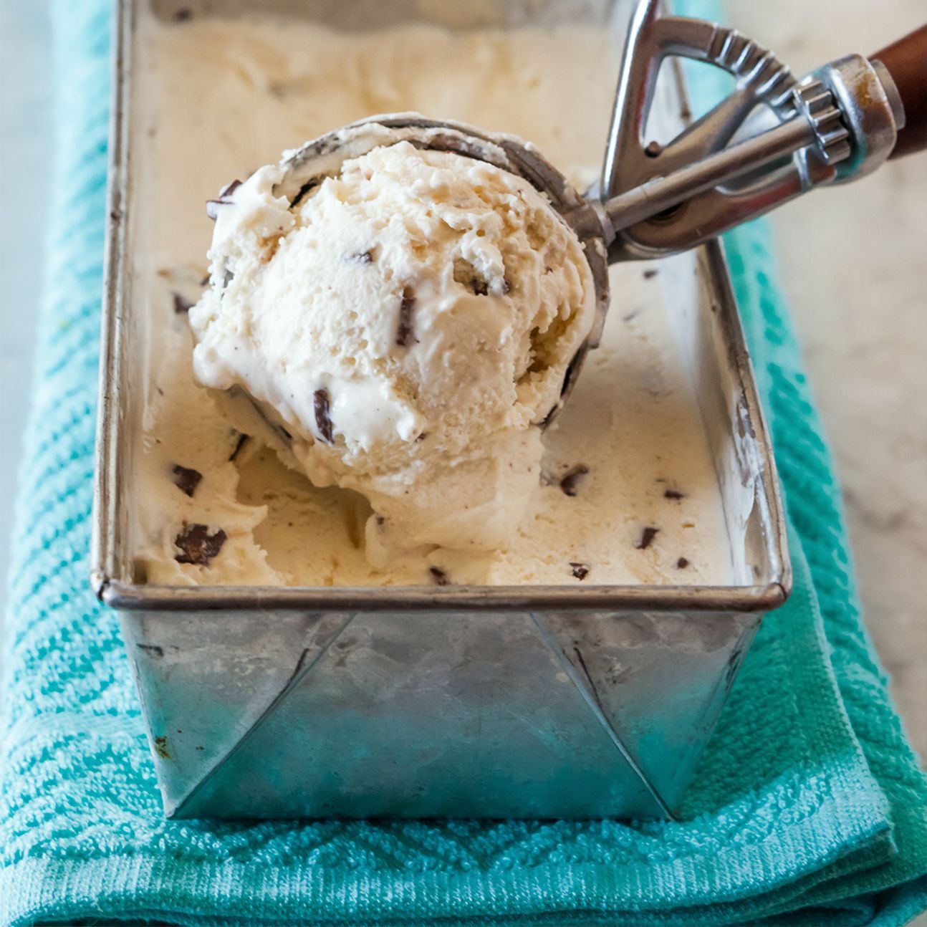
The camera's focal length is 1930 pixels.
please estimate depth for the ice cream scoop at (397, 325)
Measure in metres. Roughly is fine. I'd estimate 0.28 metres.
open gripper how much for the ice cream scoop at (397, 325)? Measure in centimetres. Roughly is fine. That'd be about 6 centimetres.
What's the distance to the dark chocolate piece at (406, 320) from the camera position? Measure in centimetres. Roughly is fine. I'd say 28 centimetres.
